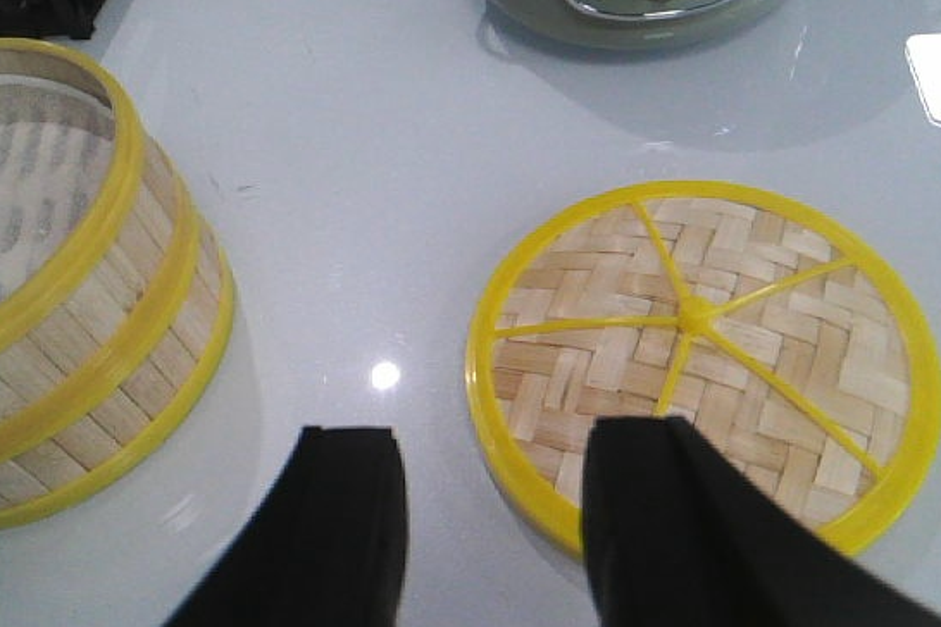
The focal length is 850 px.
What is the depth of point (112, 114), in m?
0.43
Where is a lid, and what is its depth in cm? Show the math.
Position in the image: (716, 304)
Edges: (467, 367), (938, 367)
Size in the image = 938 - 467 = 471 px
Real size ≈ 21.4 cm
Depth = focal length × real size / size in the image = 850 × 21.4 / 471 = 38.6 cm
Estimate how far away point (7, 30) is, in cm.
65.8
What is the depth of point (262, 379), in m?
0.45
